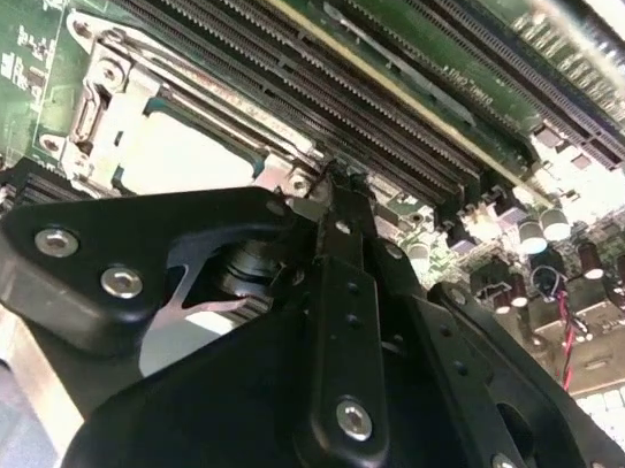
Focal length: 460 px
Query: Which is farther away in this picture, point (x=376, y=242) or point (x=333, y=328)?
Result: Point (x=376, y=242)
Query: Which lies at a shorter distance from the camera: point (x=188, y=140) or point (x=332, y=445)?
Result: Point (x=332, y=445)
Query: Compute the norm of the vector from point (x=333, y=328) to point (x=500, y=253).
Result: 4.7 in
Query: What's the camera's distance to point (x=500, y=253)?
Result: 6.9 in
